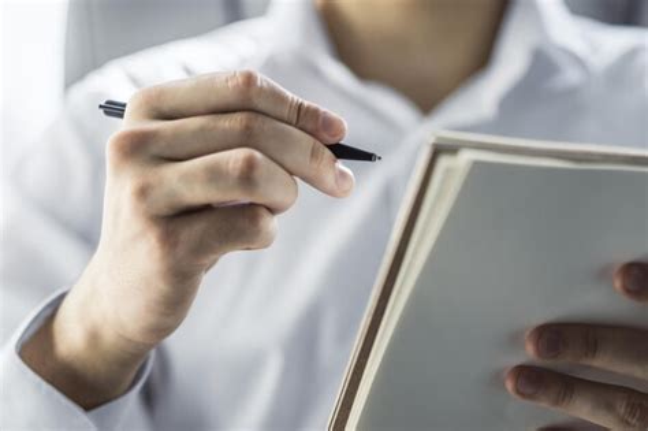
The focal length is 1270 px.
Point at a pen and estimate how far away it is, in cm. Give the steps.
Pixel: (336, 147)
Edges: (99, 106), (380, 158)
Size in pixels = sqrt((380 - 99)^2 + (158 - 106)^2) = 286 px
Real size ≈ 13.4 cm
Distance from the camera = focal length * real size / size in pixels = 1270 * 13.4 / 286 = 59.5 cm
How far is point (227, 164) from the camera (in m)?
0.576
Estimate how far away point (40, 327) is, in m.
0.742
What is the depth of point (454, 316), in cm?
56.5
